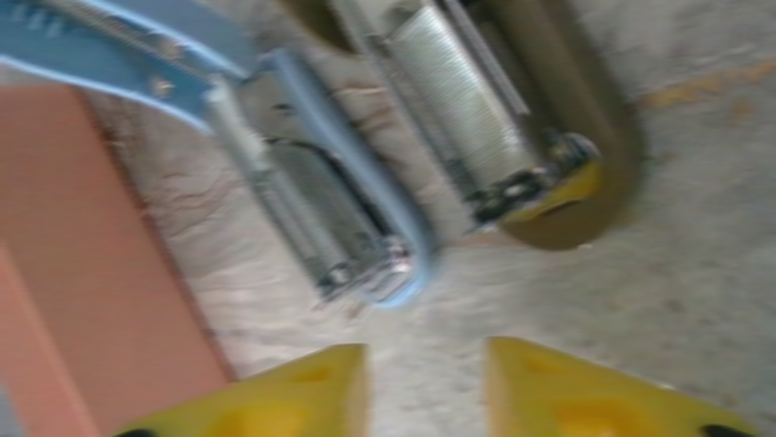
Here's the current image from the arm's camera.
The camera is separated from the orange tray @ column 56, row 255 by 18 centimetres.
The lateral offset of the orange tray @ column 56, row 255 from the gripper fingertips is 12 centimetres left.
